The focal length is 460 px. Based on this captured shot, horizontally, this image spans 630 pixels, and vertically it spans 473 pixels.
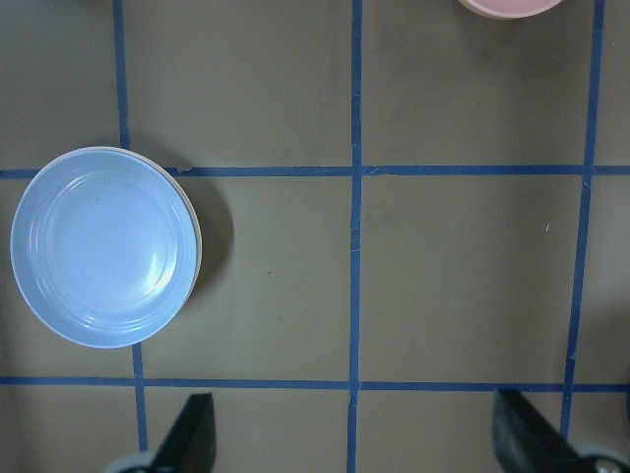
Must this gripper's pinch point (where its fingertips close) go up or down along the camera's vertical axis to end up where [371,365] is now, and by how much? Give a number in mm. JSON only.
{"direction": "down", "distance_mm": 86}

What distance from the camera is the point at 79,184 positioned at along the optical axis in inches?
18.99

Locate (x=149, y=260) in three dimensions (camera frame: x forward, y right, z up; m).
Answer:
(0.500, -0.183, -0.026)

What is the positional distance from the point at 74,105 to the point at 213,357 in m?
0.312

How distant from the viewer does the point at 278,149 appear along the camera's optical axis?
1.587ft

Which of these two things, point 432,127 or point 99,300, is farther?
point 99,300

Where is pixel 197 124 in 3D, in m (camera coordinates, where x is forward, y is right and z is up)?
(0.484, -0.126, 0.118)

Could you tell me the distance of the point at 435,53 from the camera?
46.3cm

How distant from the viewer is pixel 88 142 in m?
0.492

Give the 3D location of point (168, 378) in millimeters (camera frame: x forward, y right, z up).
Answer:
(528, -171, -164)

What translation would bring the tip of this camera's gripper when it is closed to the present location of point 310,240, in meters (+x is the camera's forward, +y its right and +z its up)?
(0.337, -0.019, 0.053)

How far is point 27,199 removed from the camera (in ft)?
1.552

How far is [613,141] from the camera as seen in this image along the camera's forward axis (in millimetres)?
469

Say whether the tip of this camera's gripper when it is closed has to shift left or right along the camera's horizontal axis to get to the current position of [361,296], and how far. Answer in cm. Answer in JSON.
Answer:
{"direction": "right", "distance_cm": 3.7}

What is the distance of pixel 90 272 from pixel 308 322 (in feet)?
0.814

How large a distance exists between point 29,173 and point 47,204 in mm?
48

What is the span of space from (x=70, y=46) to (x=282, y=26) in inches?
8.78

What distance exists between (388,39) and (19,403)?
0.588 metres

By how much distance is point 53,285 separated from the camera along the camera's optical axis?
50.0 centimetres

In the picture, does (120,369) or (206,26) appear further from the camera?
(120,369)

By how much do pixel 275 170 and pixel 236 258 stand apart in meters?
0.105

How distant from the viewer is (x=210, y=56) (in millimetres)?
472

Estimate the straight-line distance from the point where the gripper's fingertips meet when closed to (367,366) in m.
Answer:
0.366

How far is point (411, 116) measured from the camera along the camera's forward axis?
473mm
